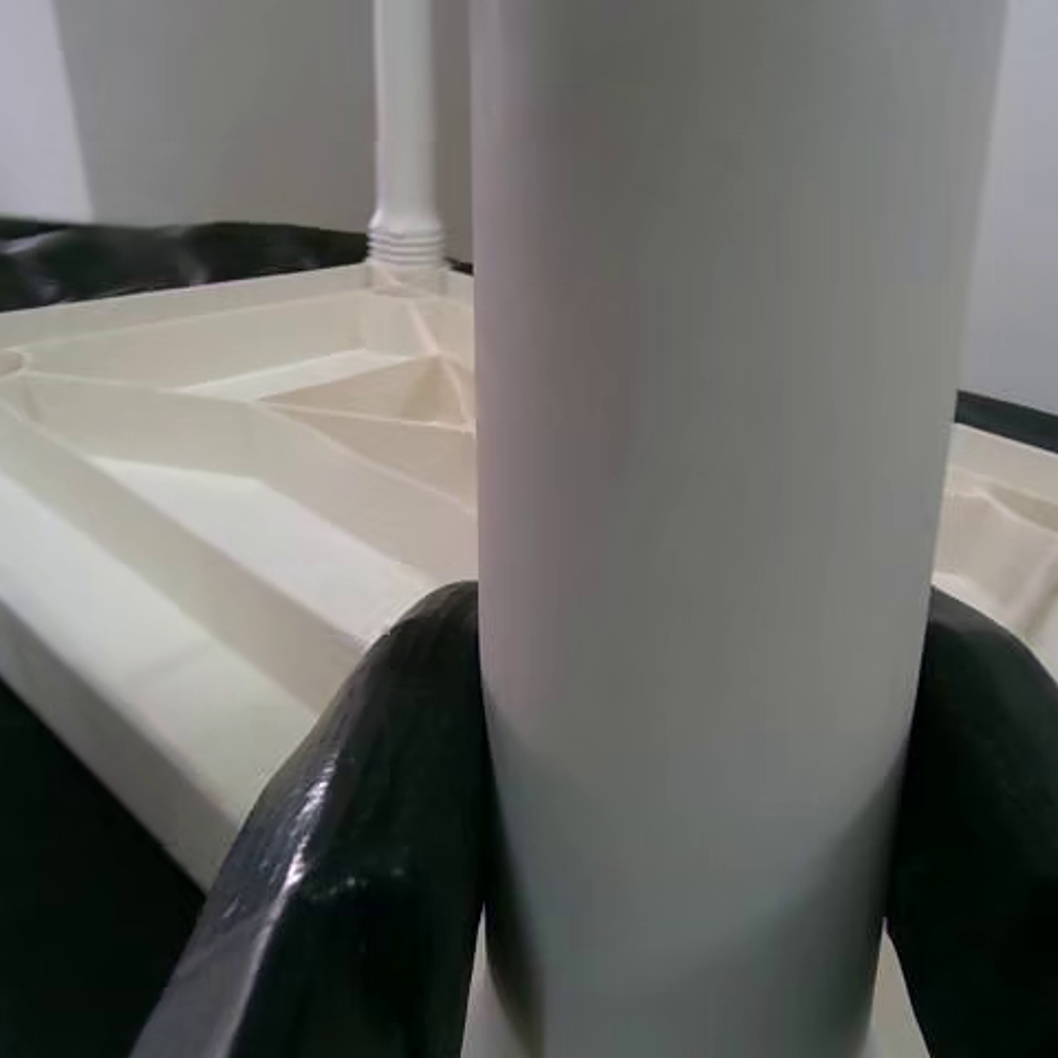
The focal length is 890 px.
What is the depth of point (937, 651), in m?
0.071
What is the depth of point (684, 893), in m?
0.065
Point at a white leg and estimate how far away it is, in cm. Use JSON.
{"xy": [726, 188], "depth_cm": 5.4}
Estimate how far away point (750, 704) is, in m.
0.061
